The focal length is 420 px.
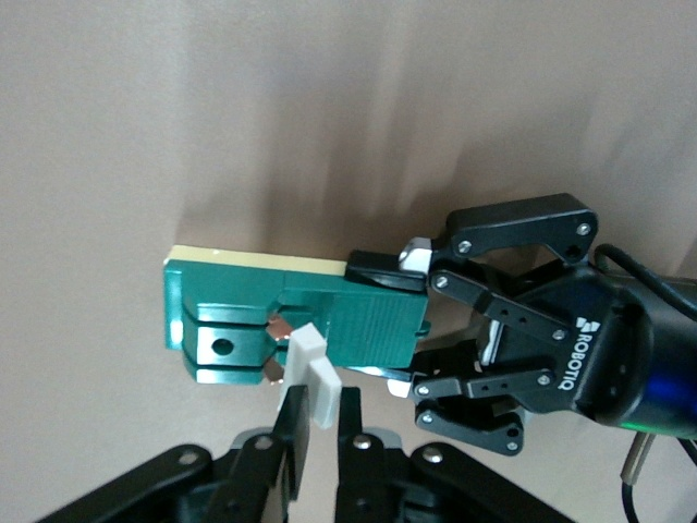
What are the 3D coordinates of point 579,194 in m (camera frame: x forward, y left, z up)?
(0.211, -0.115, 0.035)

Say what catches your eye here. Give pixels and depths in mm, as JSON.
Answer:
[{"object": "switch", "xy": [271, 327], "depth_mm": 176}]

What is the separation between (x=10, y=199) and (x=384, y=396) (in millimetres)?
213

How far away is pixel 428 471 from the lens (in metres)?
0.104

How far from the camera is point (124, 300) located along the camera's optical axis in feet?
0.676

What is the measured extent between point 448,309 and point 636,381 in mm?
92

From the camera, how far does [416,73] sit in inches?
6.93

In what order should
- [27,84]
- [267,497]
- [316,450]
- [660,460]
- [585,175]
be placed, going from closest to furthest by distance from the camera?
[267,497] → [27,84] → [585,175] → [316,450] → [660,460]

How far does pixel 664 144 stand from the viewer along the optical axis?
0.671 feet

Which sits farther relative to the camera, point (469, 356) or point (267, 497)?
point (469, 356)

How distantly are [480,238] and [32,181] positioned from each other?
191 millimetres

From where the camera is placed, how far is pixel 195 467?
0.106 m

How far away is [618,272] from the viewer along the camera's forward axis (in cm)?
19.0

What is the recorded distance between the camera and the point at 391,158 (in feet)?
0.626

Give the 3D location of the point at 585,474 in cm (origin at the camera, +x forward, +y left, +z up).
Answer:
(31.6, -17.7, -16.0)

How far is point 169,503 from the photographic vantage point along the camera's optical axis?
0.100 m

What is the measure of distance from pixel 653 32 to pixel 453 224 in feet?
0.392

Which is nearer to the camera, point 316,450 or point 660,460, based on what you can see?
point 316,450
